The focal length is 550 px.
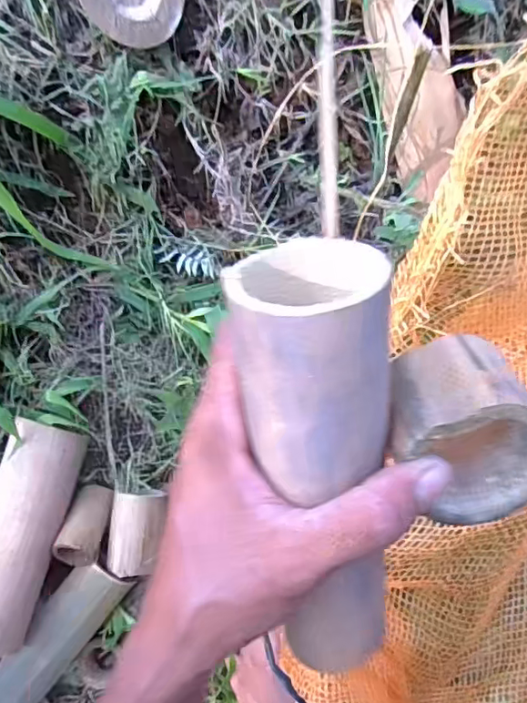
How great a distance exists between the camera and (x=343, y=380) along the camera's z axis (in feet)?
0.596

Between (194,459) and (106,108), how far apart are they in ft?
1.043

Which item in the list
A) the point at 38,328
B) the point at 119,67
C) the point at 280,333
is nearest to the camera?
the point at 280,333

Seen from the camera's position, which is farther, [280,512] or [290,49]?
[290,49]

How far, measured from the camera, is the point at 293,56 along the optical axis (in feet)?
1.477

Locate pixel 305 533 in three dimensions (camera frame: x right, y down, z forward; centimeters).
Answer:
(1.6, 6.7, 19.4)

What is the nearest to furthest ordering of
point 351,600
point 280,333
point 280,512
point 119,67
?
point 280,333 → point 280,512 → point 351,600 → point 119,67

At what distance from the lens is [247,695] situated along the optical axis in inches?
20.13

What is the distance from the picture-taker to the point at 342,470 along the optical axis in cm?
19.9

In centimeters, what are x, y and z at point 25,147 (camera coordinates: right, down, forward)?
(-18.8, -15.8, 49.8)

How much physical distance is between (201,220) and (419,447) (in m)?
0.370

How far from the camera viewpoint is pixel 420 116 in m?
0.463

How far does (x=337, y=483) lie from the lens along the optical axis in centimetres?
20.1

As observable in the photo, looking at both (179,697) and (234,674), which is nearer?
(179,697)

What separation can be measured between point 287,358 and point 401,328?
266 mm

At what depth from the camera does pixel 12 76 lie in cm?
44.4

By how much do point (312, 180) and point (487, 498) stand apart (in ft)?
1.119

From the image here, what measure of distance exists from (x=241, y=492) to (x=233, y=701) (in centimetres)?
43.9

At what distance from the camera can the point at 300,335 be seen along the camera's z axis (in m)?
0.172

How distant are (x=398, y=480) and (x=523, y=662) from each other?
15.75 inches

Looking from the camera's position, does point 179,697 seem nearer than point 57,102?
Yes

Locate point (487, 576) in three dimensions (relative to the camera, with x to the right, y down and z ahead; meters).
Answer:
(0.188, 0.188, 0.422)

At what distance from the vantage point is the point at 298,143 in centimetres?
48.0
